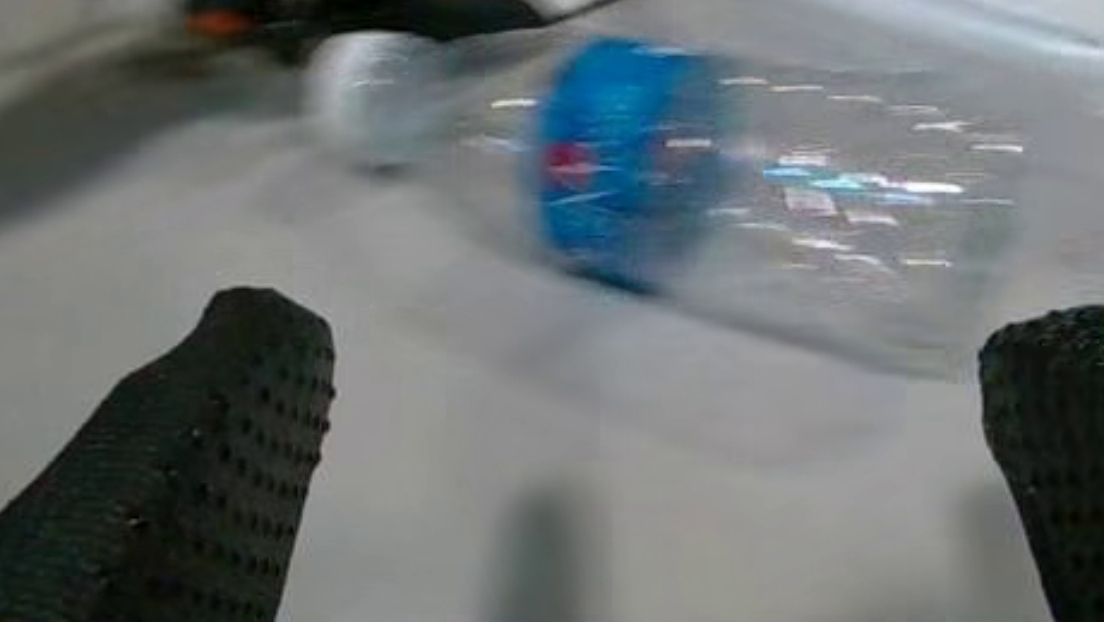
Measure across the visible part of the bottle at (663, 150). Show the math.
Actual size ≈ 5.1 cm
Edge pixels: (626, 290), (691, 51)
Size in pixels = √((691 - 626)² + (290 - 51)²) = 248 px
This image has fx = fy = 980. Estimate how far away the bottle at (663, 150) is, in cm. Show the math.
Distance = focal length × actual size / size in pixels = 980 × 5.1 / 248 = 20.2 cm
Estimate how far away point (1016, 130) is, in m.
0.194
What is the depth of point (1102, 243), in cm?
19.3
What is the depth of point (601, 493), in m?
0.176
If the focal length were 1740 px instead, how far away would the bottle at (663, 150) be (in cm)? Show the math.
Distance = focal length × actual size / size in pixels = 1740 × 5.1 / 248 = 35.8 cm
